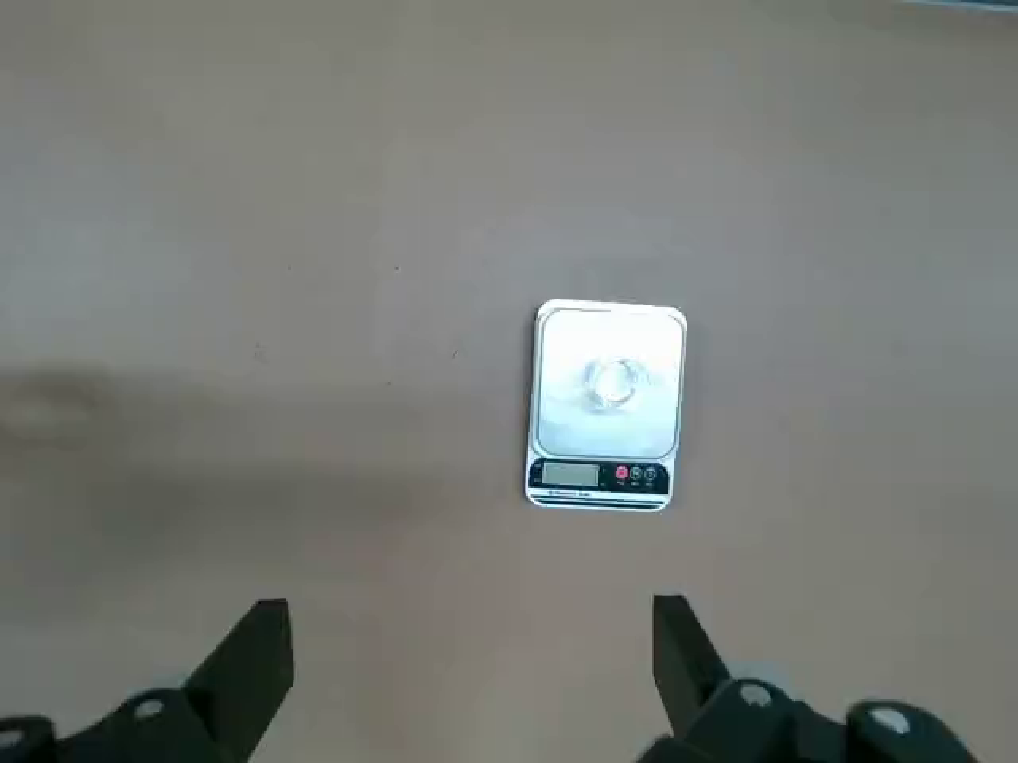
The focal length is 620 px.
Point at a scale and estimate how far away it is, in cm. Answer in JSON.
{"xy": [610, 358], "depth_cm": 58.3}
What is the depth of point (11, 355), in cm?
58.8
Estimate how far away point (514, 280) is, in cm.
60.4
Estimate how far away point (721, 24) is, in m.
0.59
